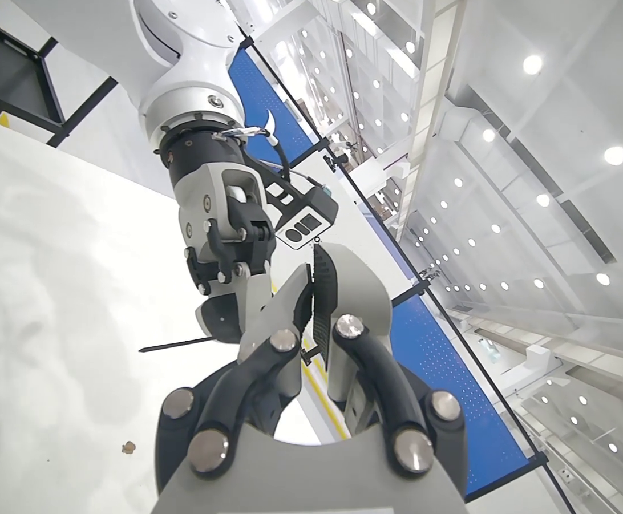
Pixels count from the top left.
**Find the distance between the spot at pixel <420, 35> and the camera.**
3.94 m

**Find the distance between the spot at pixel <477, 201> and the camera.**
5.50 m

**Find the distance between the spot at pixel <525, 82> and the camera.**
3.35 m

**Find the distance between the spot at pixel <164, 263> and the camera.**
0.47 m

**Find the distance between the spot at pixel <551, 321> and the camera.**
5.48 m

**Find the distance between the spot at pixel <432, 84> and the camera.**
4.11 m

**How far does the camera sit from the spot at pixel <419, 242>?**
7.25 m

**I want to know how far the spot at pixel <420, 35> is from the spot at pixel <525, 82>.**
1.69 m

